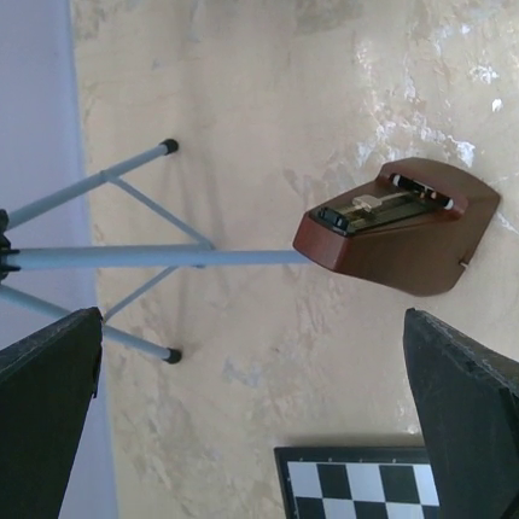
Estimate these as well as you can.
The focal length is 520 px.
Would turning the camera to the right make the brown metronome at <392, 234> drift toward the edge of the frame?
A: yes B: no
B
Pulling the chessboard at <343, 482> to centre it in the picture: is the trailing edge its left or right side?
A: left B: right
B
